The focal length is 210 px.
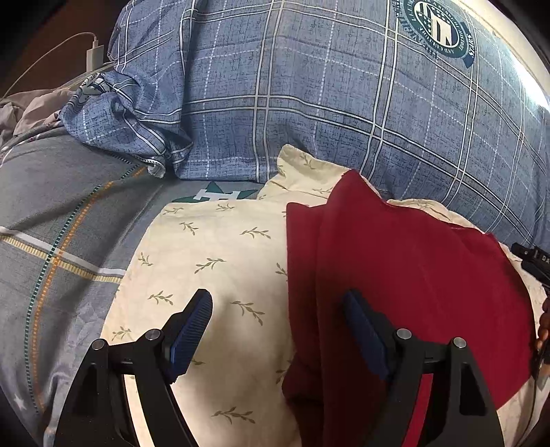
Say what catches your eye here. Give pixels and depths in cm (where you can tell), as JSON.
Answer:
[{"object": "big blue plaid pillow", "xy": [309, 86], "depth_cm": 20.8}, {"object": "small folded garment", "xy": [406, 275]}]

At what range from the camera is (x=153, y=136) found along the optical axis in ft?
0.726

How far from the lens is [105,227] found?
0.581 ft

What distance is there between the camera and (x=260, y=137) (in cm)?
24.7

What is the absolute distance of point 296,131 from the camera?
23.4 cm

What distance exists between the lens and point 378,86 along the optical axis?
0.638ft

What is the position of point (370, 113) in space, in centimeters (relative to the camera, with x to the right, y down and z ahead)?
(11.4, -14.8, 21.2)

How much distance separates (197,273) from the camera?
16.5 cm

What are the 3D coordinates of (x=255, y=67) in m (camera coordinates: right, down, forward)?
(-0.027, -0.206, 0.202)

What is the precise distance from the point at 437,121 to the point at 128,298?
415 mm

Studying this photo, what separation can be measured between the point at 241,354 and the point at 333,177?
0.223 metres

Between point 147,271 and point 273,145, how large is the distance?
205 mm

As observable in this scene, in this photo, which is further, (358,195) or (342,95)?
(342,95)

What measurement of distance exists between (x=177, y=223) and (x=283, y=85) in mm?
201

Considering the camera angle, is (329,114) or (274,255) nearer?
(274,255)

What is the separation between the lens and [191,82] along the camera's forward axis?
216 mm

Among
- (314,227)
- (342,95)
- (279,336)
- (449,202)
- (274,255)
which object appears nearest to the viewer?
(279,336)

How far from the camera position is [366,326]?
0.080 m
